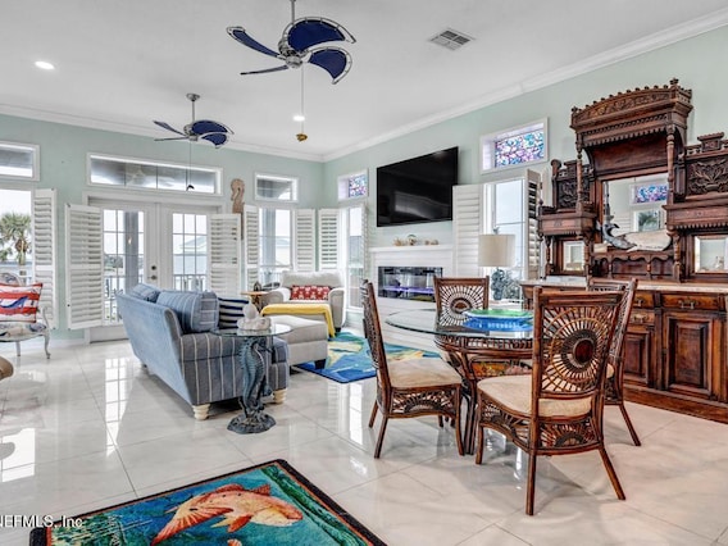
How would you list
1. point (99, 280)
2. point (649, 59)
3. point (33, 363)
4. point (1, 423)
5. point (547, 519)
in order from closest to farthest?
point (547, 519) → point (1, 423) → point (649, 59) → point (33, 363) → point (99, 280)

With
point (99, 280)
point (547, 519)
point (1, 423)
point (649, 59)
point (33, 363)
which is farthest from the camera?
point (99, 280)

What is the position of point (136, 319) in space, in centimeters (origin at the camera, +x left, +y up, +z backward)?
(205, -42, -394)

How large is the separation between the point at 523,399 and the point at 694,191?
2.73m

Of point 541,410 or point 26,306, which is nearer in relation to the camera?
point 541,410

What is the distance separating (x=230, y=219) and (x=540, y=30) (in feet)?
16.5

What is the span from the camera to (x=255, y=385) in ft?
10.4

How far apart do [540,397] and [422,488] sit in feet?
2.48

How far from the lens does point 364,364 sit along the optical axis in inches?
193

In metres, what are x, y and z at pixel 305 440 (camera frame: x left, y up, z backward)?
(0.38, -1.09, -2.89)

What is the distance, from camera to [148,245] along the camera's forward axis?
22.0 ft

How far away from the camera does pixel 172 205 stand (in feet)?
22.6

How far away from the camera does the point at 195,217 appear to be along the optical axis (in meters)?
7.10

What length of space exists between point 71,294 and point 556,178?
6059 mm

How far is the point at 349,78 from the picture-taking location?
4876 mm

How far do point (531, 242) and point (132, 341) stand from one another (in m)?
4.44

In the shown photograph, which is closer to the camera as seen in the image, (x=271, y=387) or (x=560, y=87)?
(x=271, y=387)

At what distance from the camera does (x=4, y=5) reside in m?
3.36

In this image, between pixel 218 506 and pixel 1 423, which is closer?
pixel 218 506

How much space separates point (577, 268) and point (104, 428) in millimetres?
4344

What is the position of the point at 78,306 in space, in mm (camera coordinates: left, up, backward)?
(3816, -455, -5817)

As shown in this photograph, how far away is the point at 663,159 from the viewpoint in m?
3.93

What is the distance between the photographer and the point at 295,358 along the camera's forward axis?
4.44 m
